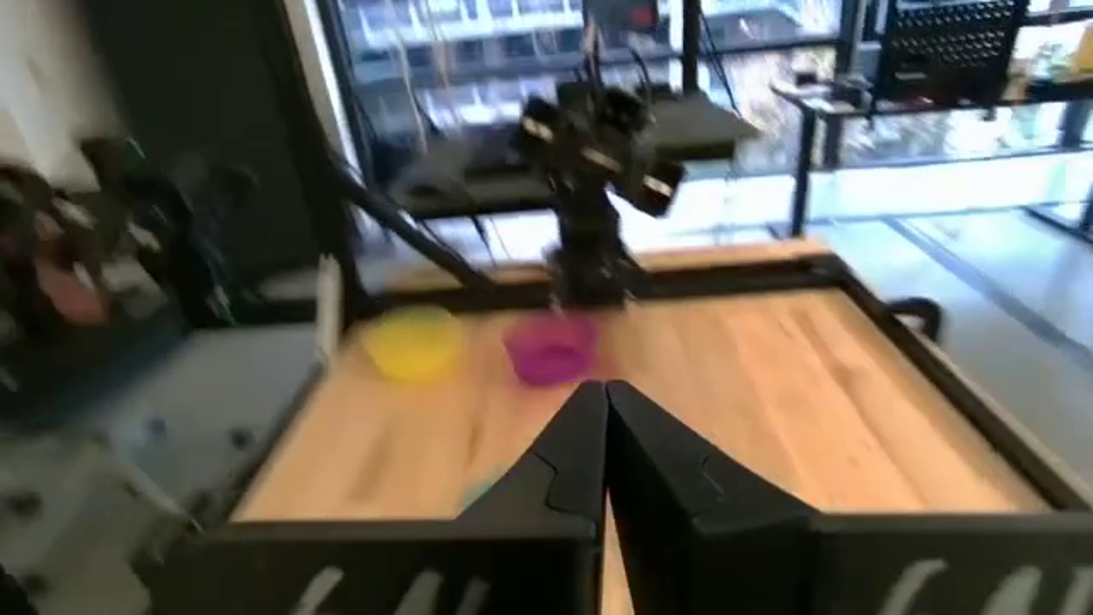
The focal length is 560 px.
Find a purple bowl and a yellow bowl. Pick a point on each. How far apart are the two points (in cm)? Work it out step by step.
Purple bowl: pixel (552, 340), depth ~ 72.4 cm
Yellow bowl: pixel (415, 335), depth ~ 76.6 cm
Offset in the image plane ~ 18.9 cm
Depth offset = 76.6 - 72.4 = 4.2 cm
Straight-line distance = sqrt(offset in the image plane**2 + depth offset**2) = sqrt(18.9**2 + 4.2**2) = 19.4 cm
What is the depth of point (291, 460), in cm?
59.3
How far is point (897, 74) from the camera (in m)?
2.057
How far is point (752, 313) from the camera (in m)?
0.774
